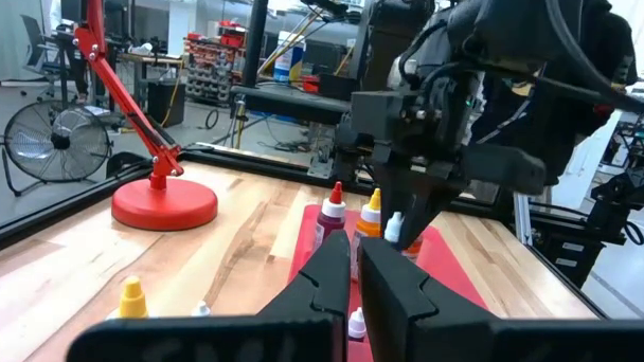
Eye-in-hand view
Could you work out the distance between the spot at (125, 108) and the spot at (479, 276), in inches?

The 3D distance between the spot at (125, 108) and the spot at (479, 276) comes to 24.3 inches.

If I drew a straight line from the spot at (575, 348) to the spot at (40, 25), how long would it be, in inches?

The segment joining the spot at (575, 348) and the spot at (40, 25) has a length of 218.7 inches.

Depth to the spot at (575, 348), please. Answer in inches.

The distance between the lens and the spot at (575, 348) is 1.4 inches.

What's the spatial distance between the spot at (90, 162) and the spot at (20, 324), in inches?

The spot at (20, 324) lies at a distance from the spot at (90, 162) of about 82.5 inches.

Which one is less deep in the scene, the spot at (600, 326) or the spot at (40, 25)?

Looking at the spot at (600, 326) and the spot at (40, 25), what sits nearer the lens is the spot at (600, 326).

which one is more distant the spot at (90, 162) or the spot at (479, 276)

Between the spot at (90, 162) and the spot at (479, 276), the one lying at greater depth is the spot at (90, 162).

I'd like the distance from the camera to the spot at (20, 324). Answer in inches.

From the lens, the spot at (20, 324) is about 12.0 inches away.

